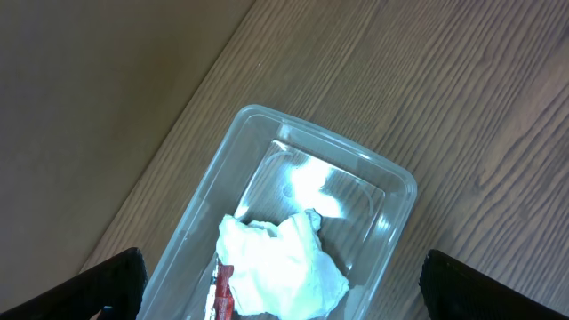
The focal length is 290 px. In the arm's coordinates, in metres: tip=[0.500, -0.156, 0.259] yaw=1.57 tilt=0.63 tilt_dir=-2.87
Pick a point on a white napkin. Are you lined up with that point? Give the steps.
White napkin: at (287, 280)
Where the gripper would land if it went straight down: (325, 225)
Error right in the image ≈ -0.041 m
Error up in the image ≈ -0.057 m
Image right, in the arm's axes = (cos(yaw), sin(yaw)) = (cos(1.57), sin(1.57)) = (0.001, 1.000)
Image up, in the arm's axes = (-sin(yaw), cos(yaw)) = (-1.000, 0.001)
Move = error right × image right + error up × image up = -0.041 × (0.001, 1.000) + (-0.057) × (-1.000, 0.001) = (0.057, -0.041) m
New position = tip + move = (0.500, -0.156) + (0.057, -0.041) = (0.557, -0.197) m
Distance to move = √(0.057² + (-0.041)²) = 0.070 m
Lined up (within 0.02 m)? 0.070 ≥ 0.02, so no
